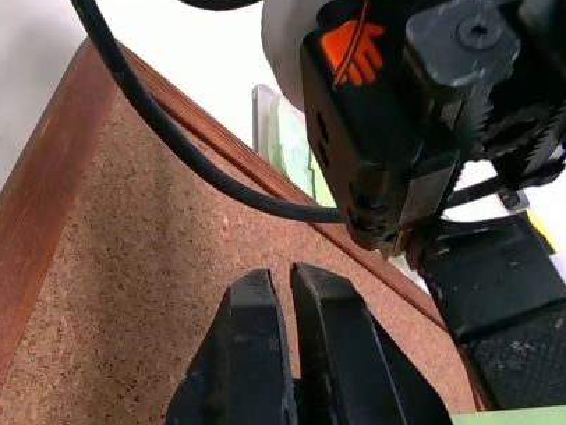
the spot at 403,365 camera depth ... 2.9 inches
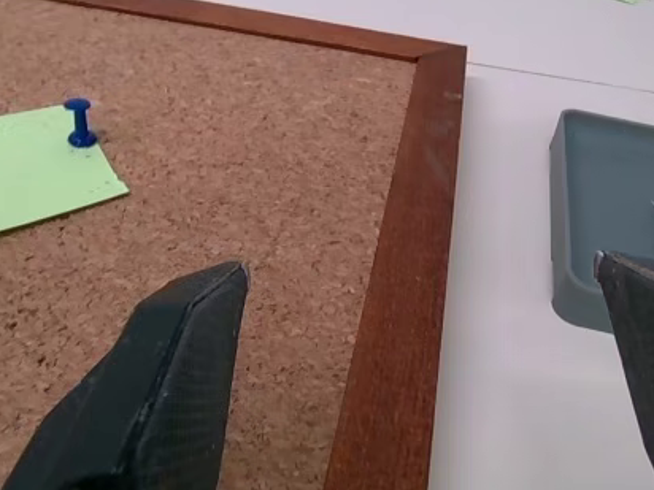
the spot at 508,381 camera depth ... 5.8 inches
